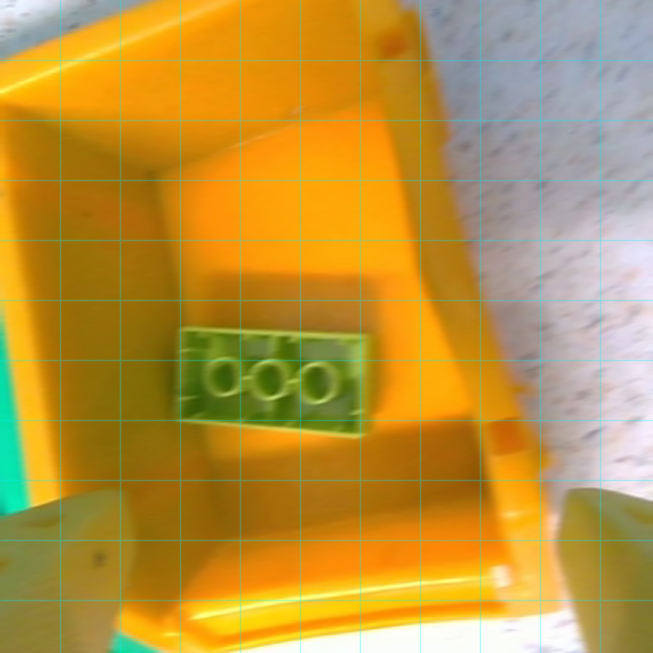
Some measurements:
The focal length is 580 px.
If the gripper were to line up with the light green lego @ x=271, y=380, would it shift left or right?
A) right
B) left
B
